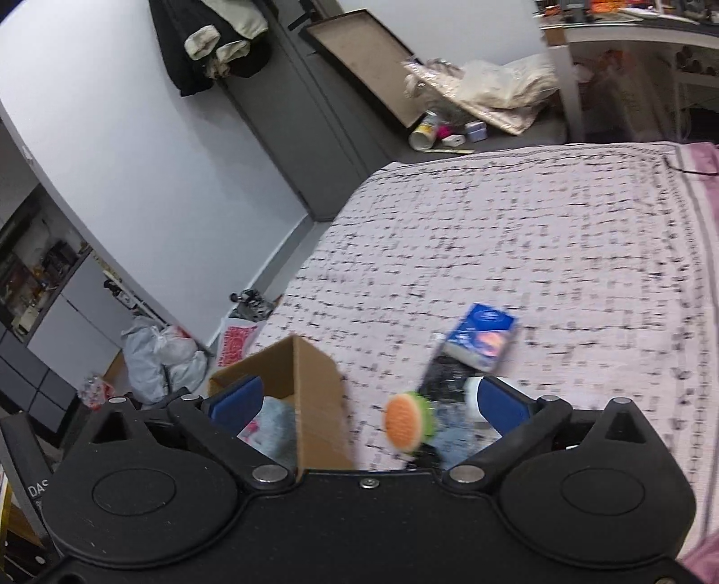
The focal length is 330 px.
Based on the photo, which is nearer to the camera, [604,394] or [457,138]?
[604,394]

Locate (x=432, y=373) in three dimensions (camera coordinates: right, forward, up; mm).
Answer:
(65, 334, -79)

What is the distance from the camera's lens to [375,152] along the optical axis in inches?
51.84

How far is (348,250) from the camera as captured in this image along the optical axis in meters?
0.592

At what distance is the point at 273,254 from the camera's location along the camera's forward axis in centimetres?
165.6

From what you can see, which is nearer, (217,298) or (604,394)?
(604,394)

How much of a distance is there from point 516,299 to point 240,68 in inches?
52.25

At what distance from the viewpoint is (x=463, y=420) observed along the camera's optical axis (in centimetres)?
28.0

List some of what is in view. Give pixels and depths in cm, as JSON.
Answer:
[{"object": "box", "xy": [315, 404], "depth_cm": 31.5}, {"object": "blue packet", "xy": [481, 335], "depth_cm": 31.0}, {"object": "dark packet", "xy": [445, 375], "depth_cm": 31.9}, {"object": "orange-and-green toy", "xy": [407, 422], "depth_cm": 29.9}]

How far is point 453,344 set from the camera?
0.311m

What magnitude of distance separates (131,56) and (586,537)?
1.711 metres

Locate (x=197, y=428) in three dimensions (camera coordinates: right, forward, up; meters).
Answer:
(-0.042, 0.070, -0.032)

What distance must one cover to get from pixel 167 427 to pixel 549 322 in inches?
13.39

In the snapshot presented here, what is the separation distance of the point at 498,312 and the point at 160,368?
1.509 meters

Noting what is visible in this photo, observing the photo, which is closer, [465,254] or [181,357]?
[465,254]

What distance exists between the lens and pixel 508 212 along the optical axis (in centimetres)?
46.7

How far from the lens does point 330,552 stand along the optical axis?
38 mm

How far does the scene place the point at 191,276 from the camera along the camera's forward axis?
4.309 feet
